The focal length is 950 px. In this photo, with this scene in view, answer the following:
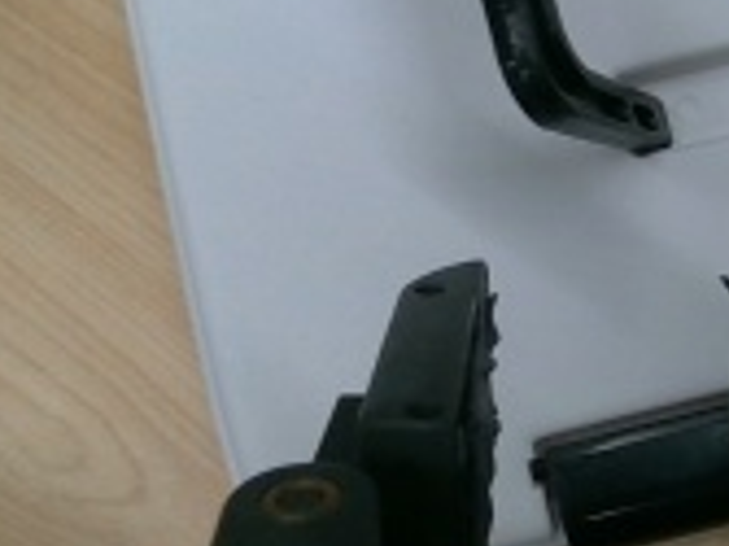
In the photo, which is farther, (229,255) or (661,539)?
(229,255)

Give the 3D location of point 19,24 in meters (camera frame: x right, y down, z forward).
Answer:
(-0.071, -0.052, 0.215)

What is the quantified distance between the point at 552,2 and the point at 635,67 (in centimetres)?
5.2

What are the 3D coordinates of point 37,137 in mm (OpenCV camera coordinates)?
(-66, -28, 211)

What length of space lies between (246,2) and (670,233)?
0.09 m

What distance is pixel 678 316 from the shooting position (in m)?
0.16

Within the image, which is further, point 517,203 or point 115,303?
point 115,303

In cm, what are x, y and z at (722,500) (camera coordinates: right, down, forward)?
(6.1, 3.9, 15.4)

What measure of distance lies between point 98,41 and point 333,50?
5.9 centimetres

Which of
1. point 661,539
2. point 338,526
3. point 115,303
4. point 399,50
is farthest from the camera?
point 115,303

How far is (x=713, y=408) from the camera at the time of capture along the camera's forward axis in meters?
0.16

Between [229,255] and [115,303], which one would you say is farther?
[115,303]

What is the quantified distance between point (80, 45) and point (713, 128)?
0.13 meters

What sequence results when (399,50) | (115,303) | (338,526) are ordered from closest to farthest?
(338,526) → (399,50) → (115,303)

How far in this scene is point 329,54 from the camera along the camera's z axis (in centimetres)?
18.0

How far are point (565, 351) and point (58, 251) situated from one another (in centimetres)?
10.7

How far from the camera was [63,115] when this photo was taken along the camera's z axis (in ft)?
0.69

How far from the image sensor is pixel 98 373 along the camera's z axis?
0.666 ft

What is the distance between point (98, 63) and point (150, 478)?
87mm

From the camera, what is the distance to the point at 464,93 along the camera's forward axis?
0.17 m

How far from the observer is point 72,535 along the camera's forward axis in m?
0.20

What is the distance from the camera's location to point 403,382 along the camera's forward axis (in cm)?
8.2

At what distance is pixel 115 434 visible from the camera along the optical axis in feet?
0.66
